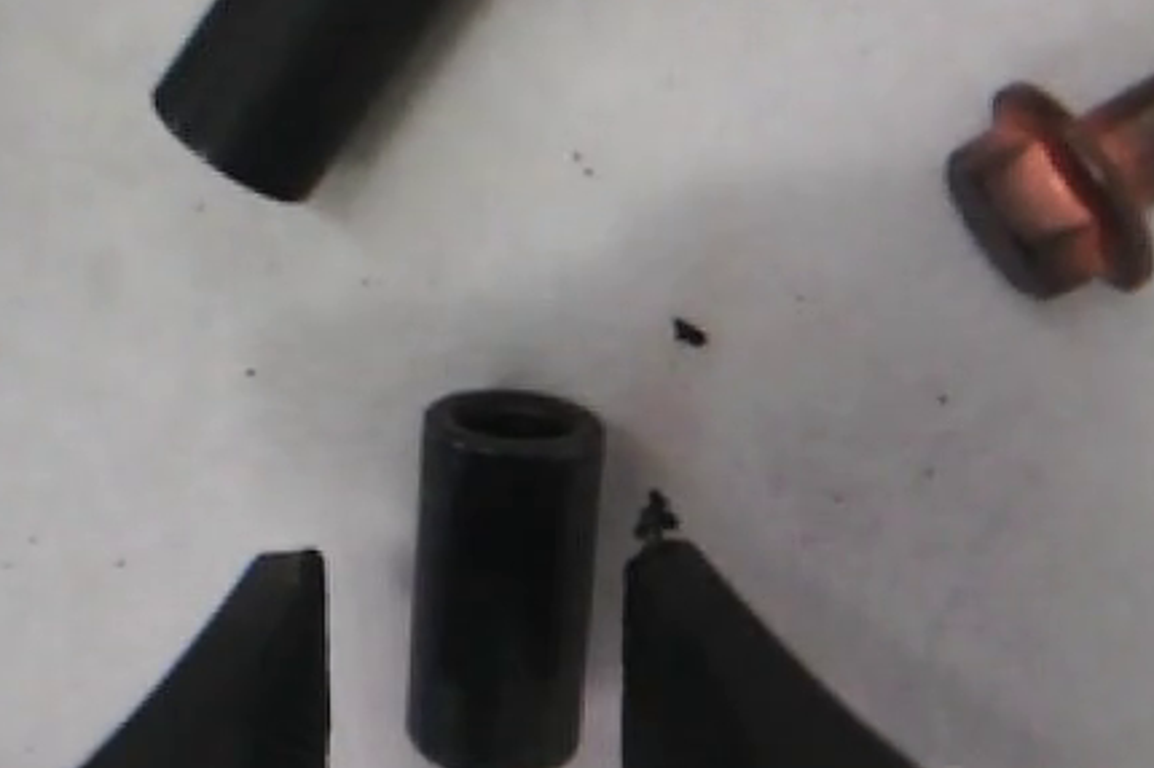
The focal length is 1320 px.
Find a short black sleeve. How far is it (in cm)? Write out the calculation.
Position in the image: (503, 616)
Opposite edges: (414, 579), (591, 592)
Size in pixels = √((591 − 414)² + (592 − 579)²) = 177 px
True size ≈ 1.7 cm
Distance from the camera = focal length × true size ÷ size in pixels = 1320 × 1.7 ÷ 177 = 12.7 cm
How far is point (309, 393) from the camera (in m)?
0.14
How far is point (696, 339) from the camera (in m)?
0.14
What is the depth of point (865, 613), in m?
0.14
